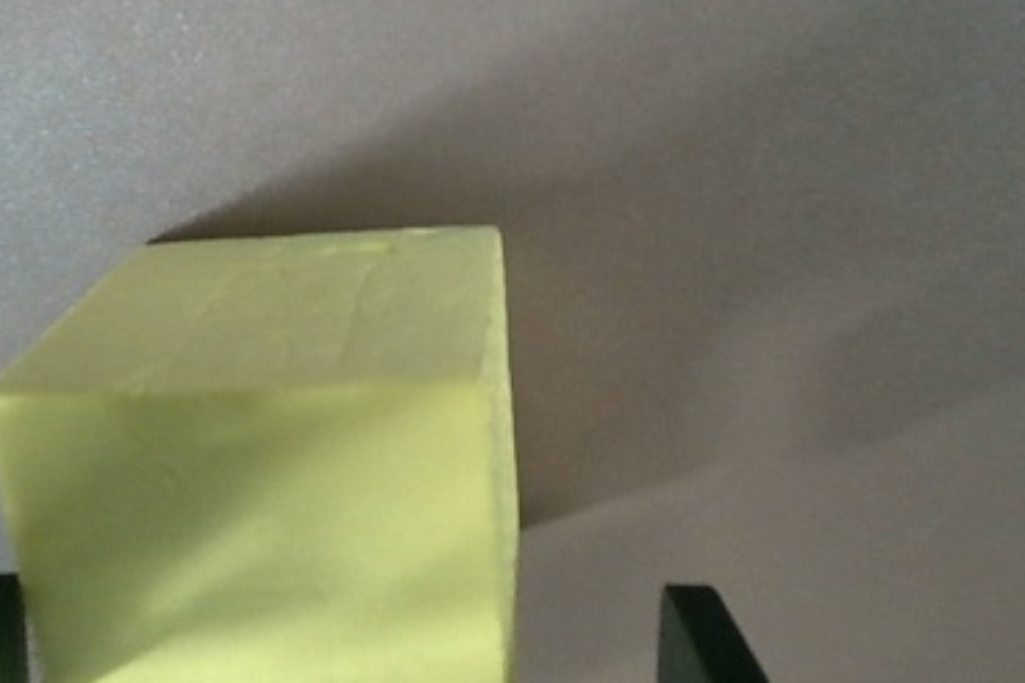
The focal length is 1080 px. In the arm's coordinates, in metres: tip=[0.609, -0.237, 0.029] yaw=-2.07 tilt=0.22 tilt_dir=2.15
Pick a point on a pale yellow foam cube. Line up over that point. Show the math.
Pale yellow foam cube: pixel (251, 451)
Spot straight below the gripper: (344, 640)
Gap right in the picture ≈ -0.006 m
Gap up in the picture ≈ 0.045 m
Picture right, in the arm's axes = (cos(yaw), sin(yaw)) = (cos(-2.07), sin(-2.07)) = (-0.479, -0.878)
Picture up, in the arm's axes = (-sin(yaw), cos(yaw)) = (0.878, -0.479)
Move = gap right × picture right + gap up × picture up = -0.006 × (-0.479, -0.878) + 0.045 × (0.878, -0.479) = (0.042, -0.016) m
Goal = tip + move = (0.609, -0.237) + (0.042, -0.016) = (0.651, -0.253) m
Length of the move = √(0.042² + (-0.016)²) = 0.045 m
Lined up before the move (within 0.02 m)? 0.045 ≥ 0.02, so no
